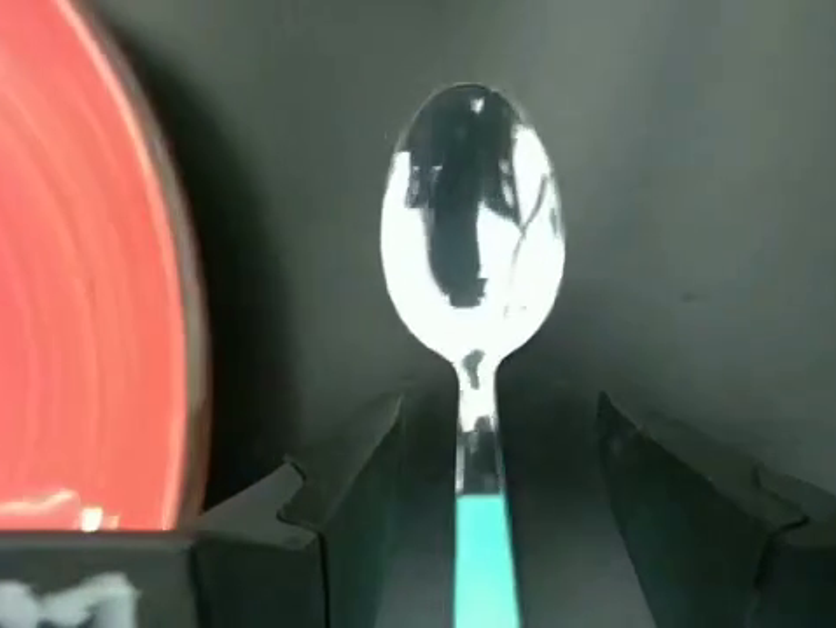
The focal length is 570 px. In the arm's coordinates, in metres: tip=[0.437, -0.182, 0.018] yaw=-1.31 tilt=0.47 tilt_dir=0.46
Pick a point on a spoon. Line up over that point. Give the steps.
Spoon: at (471, 226)
Going straight down, the gripper lands at: (499, 409)
Offset right in the image ≈ -0.006 m
Offset up in the image ≈ 0.037 m
Image right, in the arm's axes = (cos(yaw), sin(yaw)) = (cos(-1.31), sin(-1.31)) = (0.258, -0.966)
Image up, in the arm's axes = (-sin(yaw), cos(yaw)) = (0.966, 0.258)
Move = offset right * image right + offset up * image up = -0.006 * (0.258, -0.966) + 0.037 * (0.966, 0.258) = (0.034, 0.015) m
Goal = tip + move = (0.437, -0.182) + (0.034, 0.015) = (0.471, -0.167) m
Length of the move = sqrt(0.034^2 + 0.015^2) = 0.037 m
Lined up before the move (within 0.02 m)? 0.037 >= 0.02, so no
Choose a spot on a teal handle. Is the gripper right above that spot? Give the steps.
Teal handle: at (483, 581)
Going straight down, the gripper lands at: (499, 409)
Offset right in the image ≈ -0.004 m
Offset up in the image ≈ -0.034 m
Image right, in the arm's axes = (cos(yaw), sin(yaw)) = (cos(-1.31), sin(-1.31)) = (0.258, -0.966)
Image up, in the arm's axes = (-sin(yaw), cos(yaw)) = (0.966, 0.258)
Move = offset right * image right + offset up * image up = -0.004 * (0.258, -0.966) + (-0.034) * (0.966, 0.258) = (-0.034, -0.005) m
Goal = tip + move = (0.437, -0.182) + (-0.034, -0.005) = (0.403, -0.187) m
Length of the move = sqrt((-0.034)^2 + (-0.005)^2) = 0.034 m
Lined up (within 0.02 m)? 0.034 >= 0.02, so no
